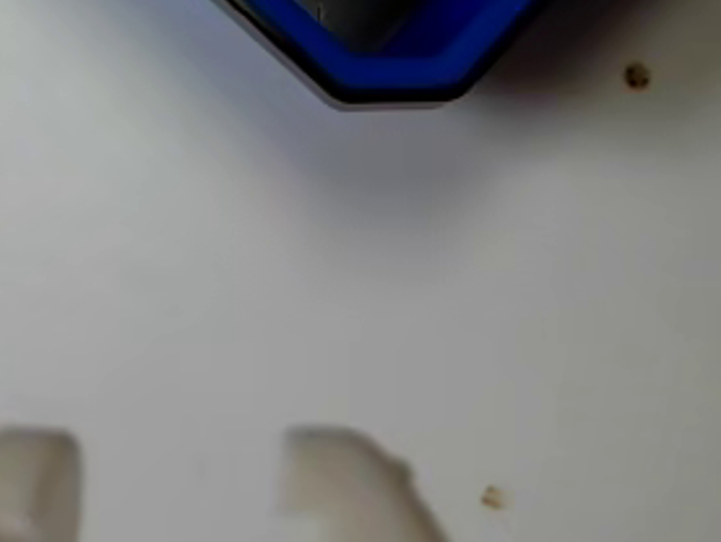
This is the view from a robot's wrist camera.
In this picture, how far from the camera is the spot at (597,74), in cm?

approximately 20.0 centimeters

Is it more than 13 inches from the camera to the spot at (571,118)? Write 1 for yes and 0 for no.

0

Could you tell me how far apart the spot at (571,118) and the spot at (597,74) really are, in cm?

approximately 1.5 centimeters

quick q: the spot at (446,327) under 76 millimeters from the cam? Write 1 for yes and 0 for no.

0

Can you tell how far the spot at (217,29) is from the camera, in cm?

approximately 17.4 centimeters

